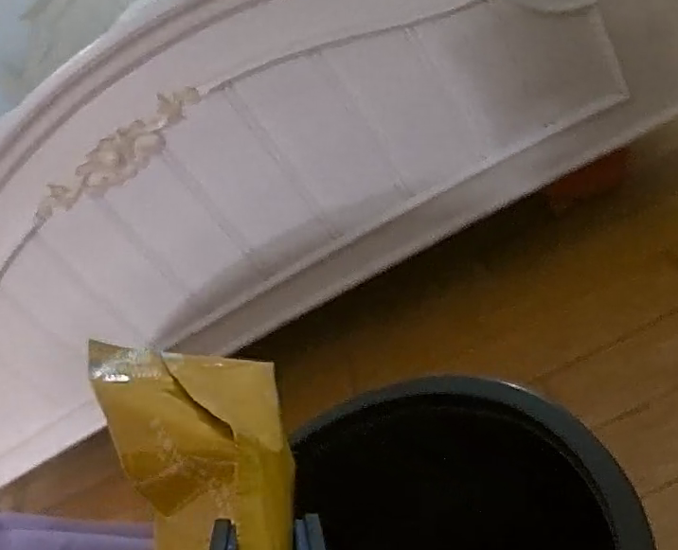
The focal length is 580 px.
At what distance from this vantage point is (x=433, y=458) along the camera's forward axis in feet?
1.149

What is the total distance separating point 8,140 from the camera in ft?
2.517

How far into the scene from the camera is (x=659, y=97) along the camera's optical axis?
888 millimetres

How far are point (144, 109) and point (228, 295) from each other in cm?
36.0

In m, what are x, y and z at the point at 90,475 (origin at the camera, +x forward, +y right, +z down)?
(1.275, -0.607, 0.478)

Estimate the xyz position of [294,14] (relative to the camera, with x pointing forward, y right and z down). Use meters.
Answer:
(0.763, -0.049, -0.368)

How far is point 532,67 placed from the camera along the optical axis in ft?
2.778

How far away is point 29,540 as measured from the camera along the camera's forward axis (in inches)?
11.52

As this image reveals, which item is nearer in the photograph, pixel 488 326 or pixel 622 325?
pixel 622 325

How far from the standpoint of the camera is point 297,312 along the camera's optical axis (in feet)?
3.414

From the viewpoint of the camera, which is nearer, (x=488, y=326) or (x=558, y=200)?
(x=488, y=326)

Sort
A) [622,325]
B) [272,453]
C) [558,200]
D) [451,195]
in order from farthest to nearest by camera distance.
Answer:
[558,200], [451,195], [622,325], [272,453]

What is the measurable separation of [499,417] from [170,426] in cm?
20.3

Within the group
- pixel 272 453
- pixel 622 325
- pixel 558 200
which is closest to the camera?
pixel 272 453

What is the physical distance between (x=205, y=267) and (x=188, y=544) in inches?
34.18

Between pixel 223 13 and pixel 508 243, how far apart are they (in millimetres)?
674

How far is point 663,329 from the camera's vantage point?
2.585 ft

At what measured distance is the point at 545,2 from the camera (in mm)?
787

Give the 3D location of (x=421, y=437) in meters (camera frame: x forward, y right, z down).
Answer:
(0.340, 0.051, 0.096)

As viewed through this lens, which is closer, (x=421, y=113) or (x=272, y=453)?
(x=272, y=453)

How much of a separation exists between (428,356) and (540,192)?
1.467 feet

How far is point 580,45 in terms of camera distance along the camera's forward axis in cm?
83.0

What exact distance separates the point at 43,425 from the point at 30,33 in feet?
7.438
